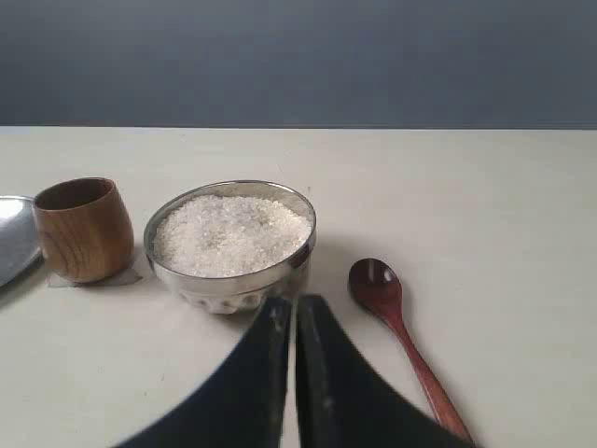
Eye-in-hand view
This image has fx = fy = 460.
<question>Is the cup left or right of the gripper, and by how much? Give it in cm.</question>
<answer>left 16.9</answer>
<question>can u tell if the spoon at (x=376, y=288) is left or right of gripper</question>
<answer>right</answer>
<question>What lateral offset do the fingertips have to make up to be aligned with the plate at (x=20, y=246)? Give it in cm.</question>
<answer>left 27.3</answer>
